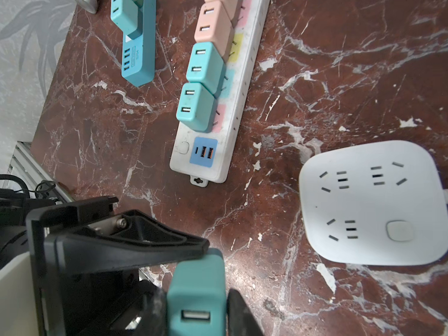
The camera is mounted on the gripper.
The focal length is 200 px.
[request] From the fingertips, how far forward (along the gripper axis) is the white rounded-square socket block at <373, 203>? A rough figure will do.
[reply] approximately 9 centimetres
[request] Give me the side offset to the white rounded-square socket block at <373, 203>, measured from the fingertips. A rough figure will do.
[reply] right by 16 centimetres
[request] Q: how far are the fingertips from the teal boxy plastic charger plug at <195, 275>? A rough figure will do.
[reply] approximately 1 centimetre
